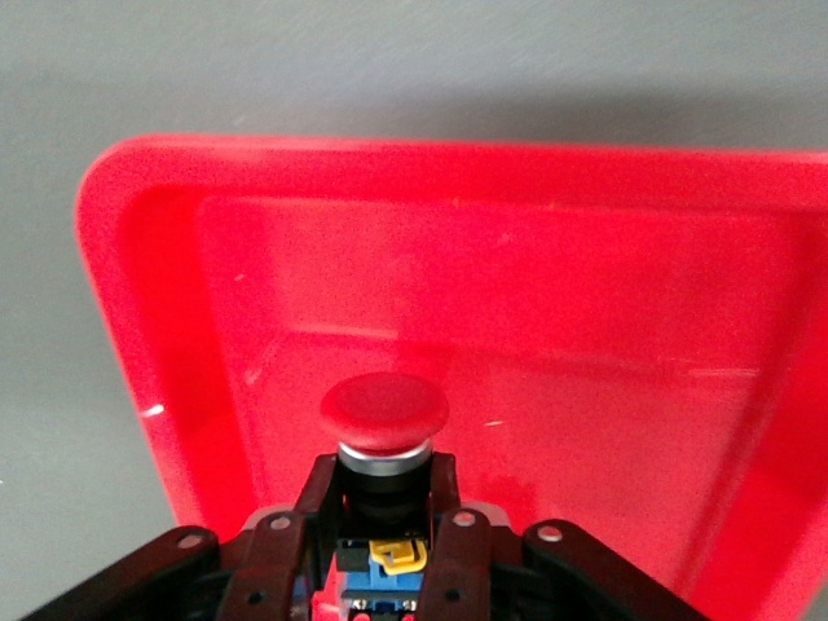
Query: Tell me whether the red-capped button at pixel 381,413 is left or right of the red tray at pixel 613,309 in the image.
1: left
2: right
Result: 1: left
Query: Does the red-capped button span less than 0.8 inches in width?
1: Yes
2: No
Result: 2: No
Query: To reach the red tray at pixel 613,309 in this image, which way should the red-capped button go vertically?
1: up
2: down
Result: 1: up
